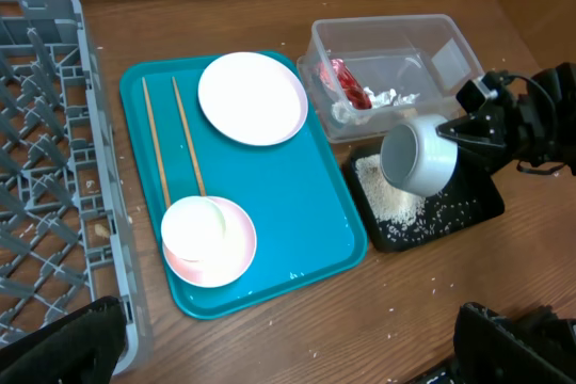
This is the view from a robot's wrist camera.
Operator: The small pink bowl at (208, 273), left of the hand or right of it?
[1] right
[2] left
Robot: [2]
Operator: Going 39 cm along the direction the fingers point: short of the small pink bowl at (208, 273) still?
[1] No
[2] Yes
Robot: [1]
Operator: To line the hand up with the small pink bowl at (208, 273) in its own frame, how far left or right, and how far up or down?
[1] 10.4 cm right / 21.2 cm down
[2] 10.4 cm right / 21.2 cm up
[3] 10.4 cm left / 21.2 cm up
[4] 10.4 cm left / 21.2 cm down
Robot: [4]
